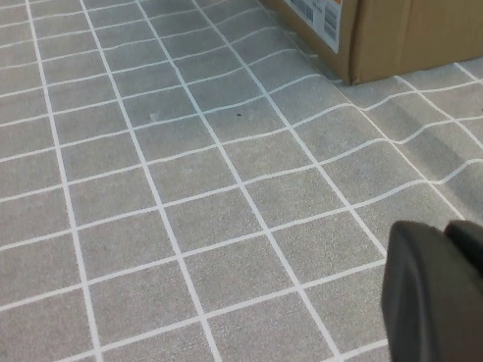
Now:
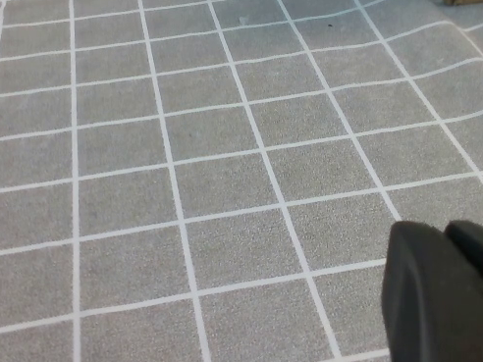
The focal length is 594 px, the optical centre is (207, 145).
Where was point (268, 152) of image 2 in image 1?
[185, 259]
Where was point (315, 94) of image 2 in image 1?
[229, 190]
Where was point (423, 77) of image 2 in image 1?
[330, 161]
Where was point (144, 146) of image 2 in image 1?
[56, 267]
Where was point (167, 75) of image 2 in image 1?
[79, 183]
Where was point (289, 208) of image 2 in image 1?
[209, 320]
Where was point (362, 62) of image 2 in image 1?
[272, 151]
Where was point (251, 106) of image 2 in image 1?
[166, 209]
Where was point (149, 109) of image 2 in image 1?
[61, 223]
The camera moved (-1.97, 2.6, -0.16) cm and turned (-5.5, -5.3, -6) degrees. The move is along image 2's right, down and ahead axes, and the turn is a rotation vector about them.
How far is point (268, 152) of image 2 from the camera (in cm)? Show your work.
Same point in image 1: (185, 259)
Lens distortion: small
Without the rotation = (185, 259) rotated by (5.5, 5.3, 6) degrees = (231, 201)
Shift in y = 201 - 152 = 49 px
Pixels from centre = 201 - 145 = 56 px
Depth = (focal length * move down - pixels from centre * move ahead) / shift = (594 * 2.6 - 56 * (-0.16)) / 49 = (1544.4 - (-8.96)) / 49 = 1553.36 / 49 = 31.7 cm
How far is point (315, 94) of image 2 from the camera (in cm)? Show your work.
Same point in image 1: (229, 190)
Lens distortion: small
Without the rotation = (229, 190) rotated by (5.5, 5.3, 6) degrees = (282, 138)
Shift in y = 138 - 94 = 44 px
Pixels from centre = 138 - 145 = -7 px
Depth = (focal length * move down - pixels from centre * move ahead) / shift = (594 * 2.6 - (-7) * (-0.16)) / 44 = (1544.4 - 1.12) / 44 = 1543.28 / 44 = 35.1 cm
